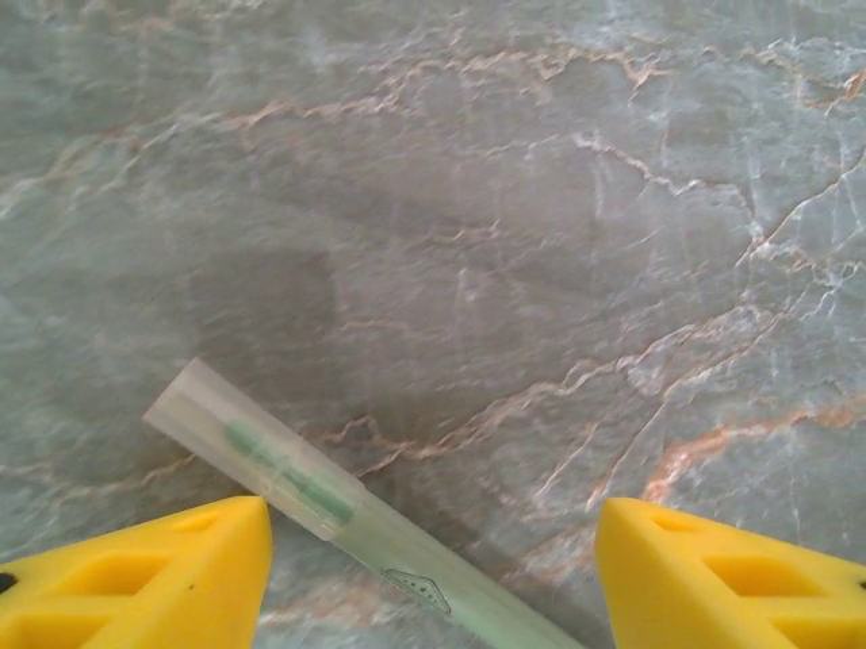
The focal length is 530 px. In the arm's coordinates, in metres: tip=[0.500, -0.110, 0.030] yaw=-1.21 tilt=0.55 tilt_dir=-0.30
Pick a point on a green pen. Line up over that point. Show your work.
Green pen: pixel (199, 411)
Where the gripper would land: (407, 494)
Offset right in the picture ≈ -0.038 m
Offset up in the picture ≈ 0.021 m
Picture right, in the arm's axes = (cos(yaw), sin(yaw)) = (cos(-1.21), sin(-1.21)) = (0.353, -0.936)
Picture up, in the arm's axes = (-sin(yaw), cos(yaw)) = (0.936, 0.353)
Move = offset right * picture right + offset up * picture up = -0.038 * (0.353, -0.936) + 0.021 * (0.936, 0.353) = (0.006, 0.043) m
Goal = tip + move = (0.500, -0.110) + (0.006, 0.043) = (0.506, -0.067) m
Length of the move = sqrt(0.006^2 + 0.043^2) = 0.043 m
Lined up already (within 0.02 m)? 0.043 >= 0.02, so no
